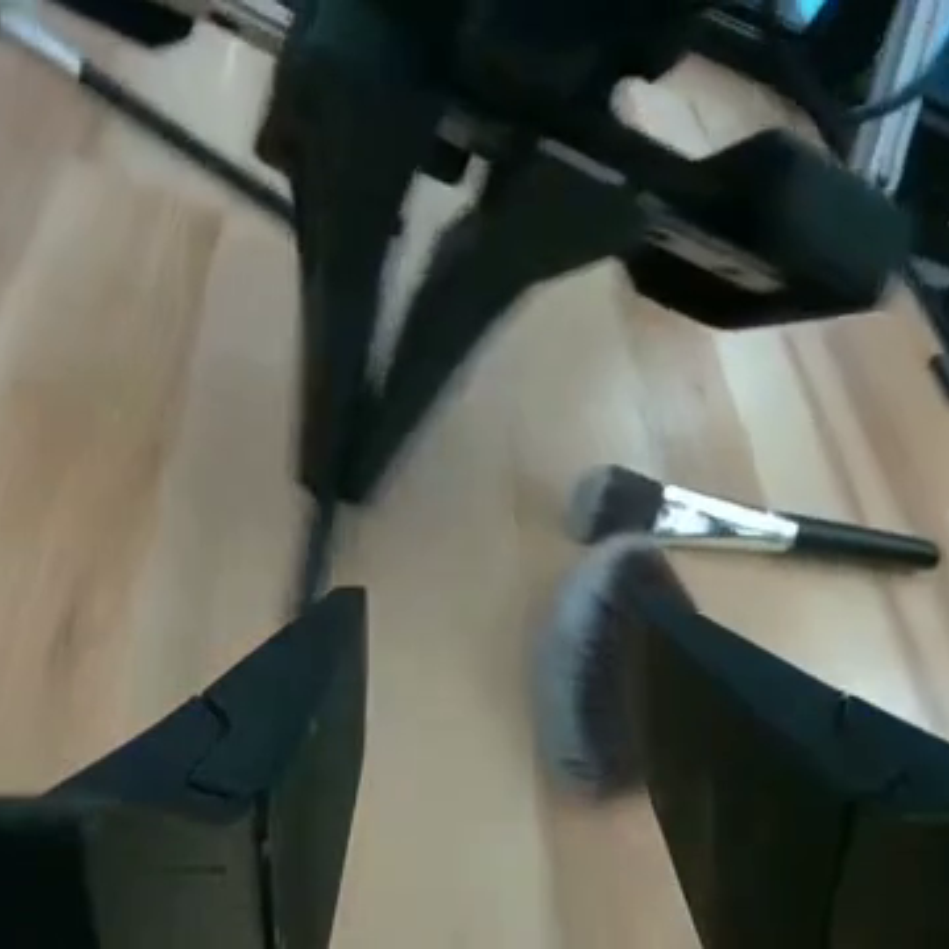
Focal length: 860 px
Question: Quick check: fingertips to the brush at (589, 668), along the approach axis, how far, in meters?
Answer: 0.073 m

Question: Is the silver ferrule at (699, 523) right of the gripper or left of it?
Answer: right

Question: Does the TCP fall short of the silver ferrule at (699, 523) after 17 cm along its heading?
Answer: no

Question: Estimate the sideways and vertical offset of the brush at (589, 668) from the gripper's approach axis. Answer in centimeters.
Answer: 2.8 cm right and 5.1 cm down

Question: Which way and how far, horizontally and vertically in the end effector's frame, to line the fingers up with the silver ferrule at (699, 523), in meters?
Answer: 0.067 m right and 0.037 m down

